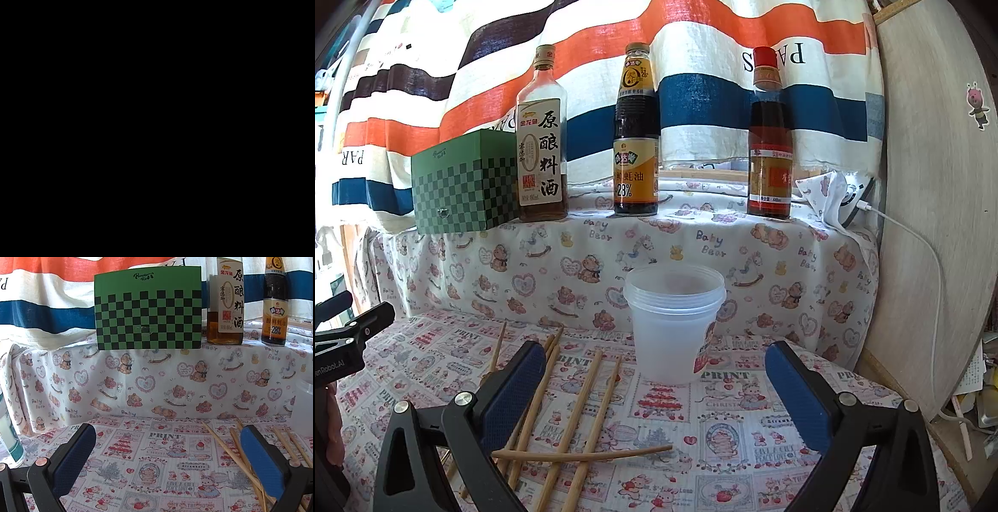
Prompt: Compute the depth of point column 53, row 327 in camera coordinates.
Response: 32.1cm

Prompt: Please give distance of point column 219, row 400 from point column 55, row 445.
Response: 32.4cm

Prompt: Depth estimate for point column 282, row 339, please.
Response: 28.0cm

Prompt: Measure how far point column 116, row 393 and point column 74, row 266 are from each other.
Response: 30.3cm

Prompt: Can you estimate how far point column 260, row 399 is from point column 53, row 327?
Response: 47.5cm

